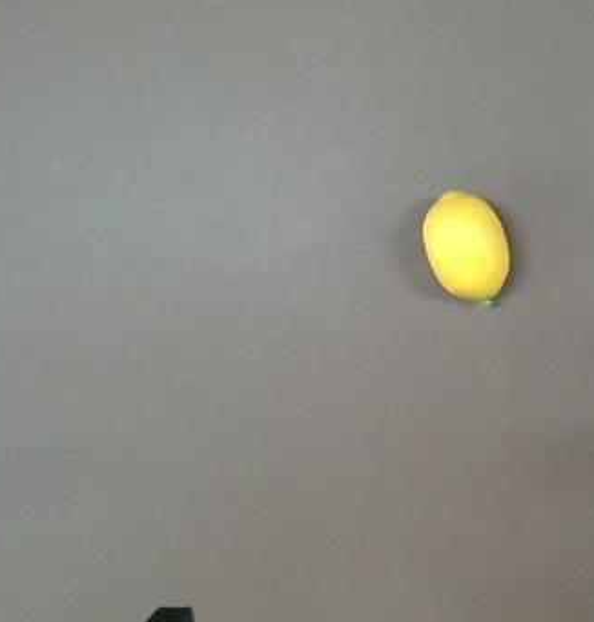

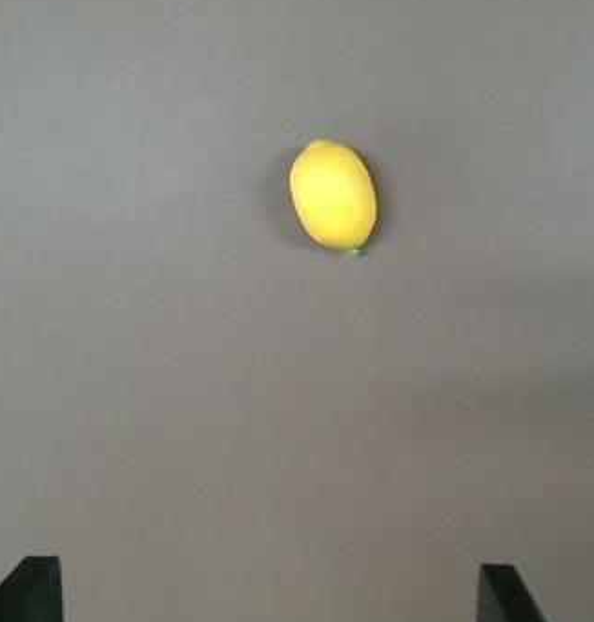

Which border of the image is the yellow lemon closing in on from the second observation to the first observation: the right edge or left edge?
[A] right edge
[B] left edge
[A]

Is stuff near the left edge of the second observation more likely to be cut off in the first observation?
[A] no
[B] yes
[A]

